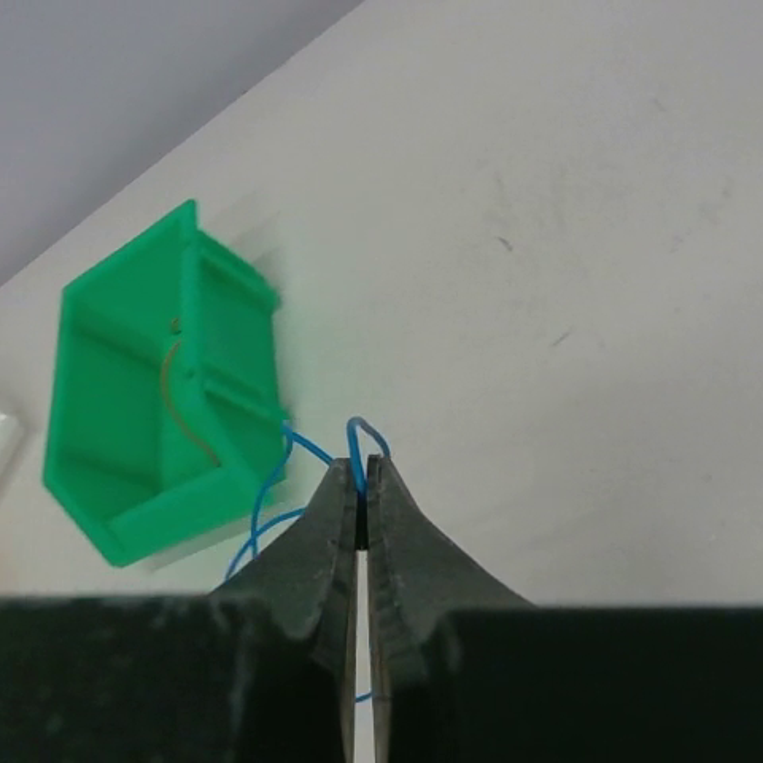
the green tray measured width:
16.5cm
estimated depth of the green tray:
45.6cm
